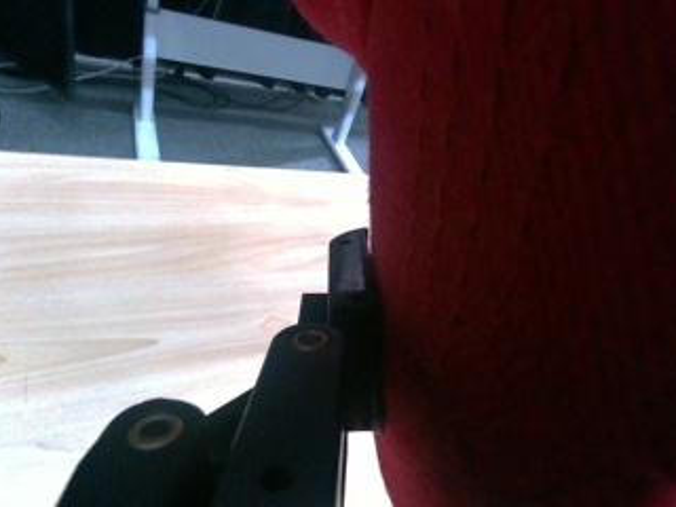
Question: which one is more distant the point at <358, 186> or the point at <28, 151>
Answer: point at <28, 151>

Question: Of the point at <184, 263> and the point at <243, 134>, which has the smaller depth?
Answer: point at <184, 263>

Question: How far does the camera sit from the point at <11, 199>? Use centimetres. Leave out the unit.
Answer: 31

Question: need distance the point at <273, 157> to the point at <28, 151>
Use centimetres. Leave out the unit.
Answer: 74

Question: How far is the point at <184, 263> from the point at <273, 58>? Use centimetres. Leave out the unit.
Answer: 143

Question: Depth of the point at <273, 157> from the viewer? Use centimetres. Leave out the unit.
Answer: 166

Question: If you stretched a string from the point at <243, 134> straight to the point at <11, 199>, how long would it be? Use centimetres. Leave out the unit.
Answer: 147

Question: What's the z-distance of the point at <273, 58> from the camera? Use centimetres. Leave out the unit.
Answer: 157

